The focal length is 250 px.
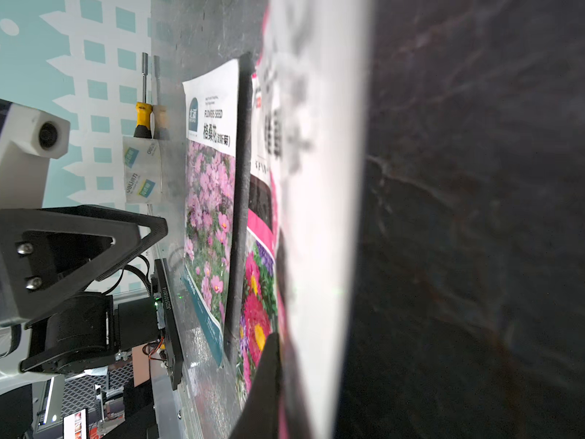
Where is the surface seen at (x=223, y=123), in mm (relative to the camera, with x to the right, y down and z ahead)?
(-40, -52, 139)

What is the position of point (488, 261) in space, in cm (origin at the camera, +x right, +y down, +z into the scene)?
(3.5, 0.7, 4.6)

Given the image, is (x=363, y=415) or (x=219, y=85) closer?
(x=363, y=415)

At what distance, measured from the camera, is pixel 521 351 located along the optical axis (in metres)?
0.044

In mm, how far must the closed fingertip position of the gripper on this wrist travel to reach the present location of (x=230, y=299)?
65

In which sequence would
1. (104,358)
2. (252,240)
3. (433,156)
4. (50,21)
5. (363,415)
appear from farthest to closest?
(50,21) → (104,358) → (252,240) → (363,415) → (433,156)

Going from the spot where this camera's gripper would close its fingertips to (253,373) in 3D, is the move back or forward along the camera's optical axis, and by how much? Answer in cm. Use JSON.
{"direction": "forward", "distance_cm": 3.0}

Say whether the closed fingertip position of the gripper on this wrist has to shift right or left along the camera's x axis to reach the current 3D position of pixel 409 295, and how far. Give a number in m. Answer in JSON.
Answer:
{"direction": "right", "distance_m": 0.031}

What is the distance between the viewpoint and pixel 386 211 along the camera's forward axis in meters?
0.062

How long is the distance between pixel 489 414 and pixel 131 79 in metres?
0.629

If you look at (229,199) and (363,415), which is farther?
(229,199)

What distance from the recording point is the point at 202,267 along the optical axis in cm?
18.9

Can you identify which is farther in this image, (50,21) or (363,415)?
(50,21)

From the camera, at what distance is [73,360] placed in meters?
0.285

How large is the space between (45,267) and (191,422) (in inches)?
8.96

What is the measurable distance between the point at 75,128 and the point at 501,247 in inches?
25.38

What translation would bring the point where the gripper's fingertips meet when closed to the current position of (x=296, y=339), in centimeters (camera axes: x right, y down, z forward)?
(0.6, -0.7, -0.5)

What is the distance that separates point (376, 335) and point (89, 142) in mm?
628

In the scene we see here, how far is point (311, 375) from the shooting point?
8.6cm

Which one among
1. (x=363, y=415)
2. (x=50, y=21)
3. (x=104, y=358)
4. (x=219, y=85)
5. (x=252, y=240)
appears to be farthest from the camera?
(x=50, y=21)

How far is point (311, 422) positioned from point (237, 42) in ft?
0.487

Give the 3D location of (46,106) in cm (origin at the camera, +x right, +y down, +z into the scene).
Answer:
(-45.3, -19.3, 42.1)

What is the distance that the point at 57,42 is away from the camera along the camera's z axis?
1.290 ft

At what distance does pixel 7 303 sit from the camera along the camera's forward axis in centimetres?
14.1

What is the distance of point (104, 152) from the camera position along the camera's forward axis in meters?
0.500

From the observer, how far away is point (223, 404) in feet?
0.578
